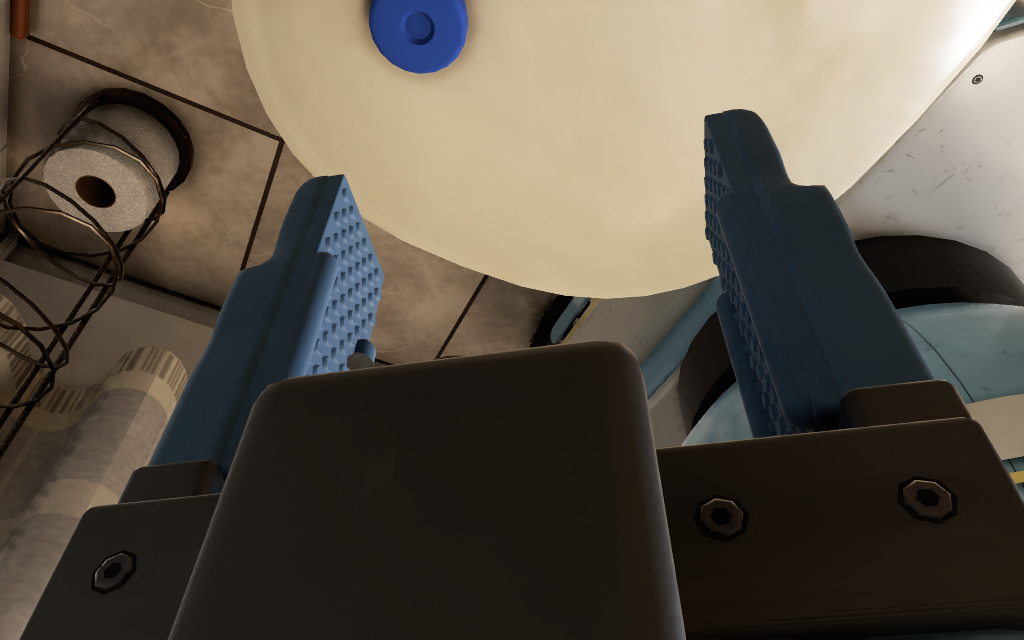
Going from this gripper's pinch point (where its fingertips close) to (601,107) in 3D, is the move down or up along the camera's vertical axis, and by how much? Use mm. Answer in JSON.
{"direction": "up", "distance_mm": 85}

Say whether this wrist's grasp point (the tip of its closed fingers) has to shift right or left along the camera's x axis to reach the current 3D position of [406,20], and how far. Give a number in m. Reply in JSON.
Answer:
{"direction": "left", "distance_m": 0.052}

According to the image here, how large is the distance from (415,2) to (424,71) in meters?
0.032

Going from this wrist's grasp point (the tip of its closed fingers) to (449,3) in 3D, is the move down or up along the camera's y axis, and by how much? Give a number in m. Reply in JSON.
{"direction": "up", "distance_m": 0.117}

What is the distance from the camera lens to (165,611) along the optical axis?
0.071 meters

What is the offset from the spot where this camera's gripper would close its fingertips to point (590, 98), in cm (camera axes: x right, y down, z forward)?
(3.6, -8.8, 22.1)

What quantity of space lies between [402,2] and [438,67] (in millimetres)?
33

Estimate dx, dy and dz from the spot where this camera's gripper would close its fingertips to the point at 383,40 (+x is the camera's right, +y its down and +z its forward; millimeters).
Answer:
(-64, -105, 187)

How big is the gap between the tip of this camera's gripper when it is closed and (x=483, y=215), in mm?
275

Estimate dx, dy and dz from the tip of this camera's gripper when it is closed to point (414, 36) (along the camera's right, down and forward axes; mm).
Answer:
(-49, -107, 187)

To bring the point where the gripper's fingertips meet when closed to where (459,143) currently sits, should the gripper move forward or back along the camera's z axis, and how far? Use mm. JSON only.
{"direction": "forward", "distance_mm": 239}

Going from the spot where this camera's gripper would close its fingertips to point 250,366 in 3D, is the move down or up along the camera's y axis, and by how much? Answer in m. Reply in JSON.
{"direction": "down", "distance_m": 0.032}

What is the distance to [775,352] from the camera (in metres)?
0.096

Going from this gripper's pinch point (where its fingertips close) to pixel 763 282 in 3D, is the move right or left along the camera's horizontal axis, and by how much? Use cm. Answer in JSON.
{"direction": "right", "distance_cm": 3.2}

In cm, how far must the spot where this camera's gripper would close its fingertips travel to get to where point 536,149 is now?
25.0

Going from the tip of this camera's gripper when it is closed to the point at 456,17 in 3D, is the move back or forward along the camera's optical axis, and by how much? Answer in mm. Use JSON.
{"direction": "forward", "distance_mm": 179}

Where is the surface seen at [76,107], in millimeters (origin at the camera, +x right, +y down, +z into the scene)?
(-496, -242, 840)

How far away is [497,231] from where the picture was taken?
43.6cm

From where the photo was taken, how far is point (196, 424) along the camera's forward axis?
10.3 centimetres

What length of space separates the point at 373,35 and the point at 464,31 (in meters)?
0.042
